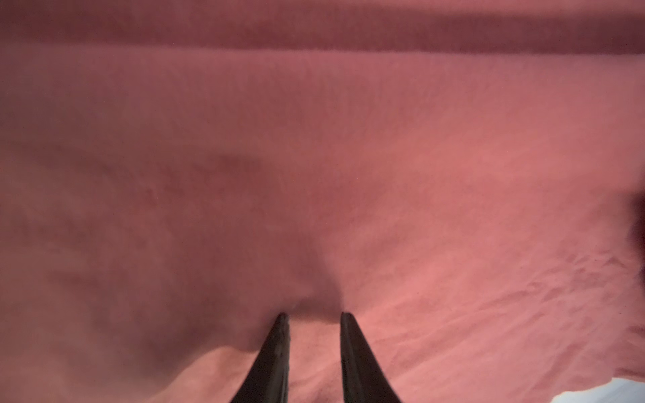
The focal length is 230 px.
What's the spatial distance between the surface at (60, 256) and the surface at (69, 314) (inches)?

0.7 inches.

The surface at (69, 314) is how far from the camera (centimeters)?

7.1 centimeters.

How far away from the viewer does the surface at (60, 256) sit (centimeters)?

6.6 centimeters.

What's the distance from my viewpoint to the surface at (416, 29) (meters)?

0.067 meters.

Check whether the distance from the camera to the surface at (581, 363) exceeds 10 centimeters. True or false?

True.

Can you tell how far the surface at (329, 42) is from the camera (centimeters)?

6.4 centimeters.

